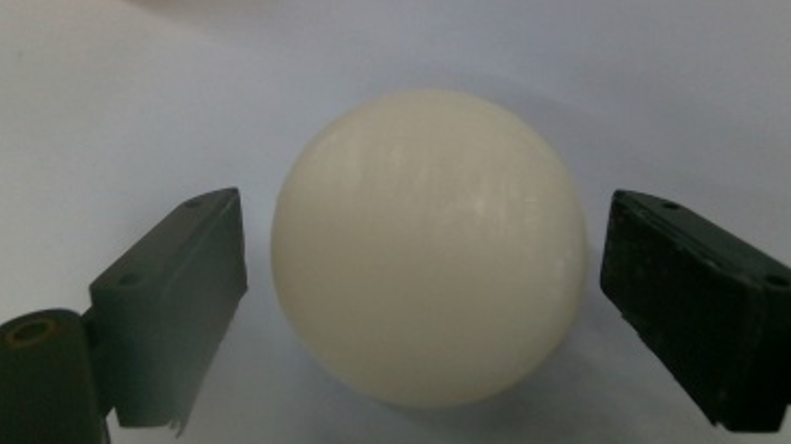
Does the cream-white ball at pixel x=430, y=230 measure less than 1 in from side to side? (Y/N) N.
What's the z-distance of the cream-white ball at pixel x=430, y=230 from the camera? Close to 0.091 m.
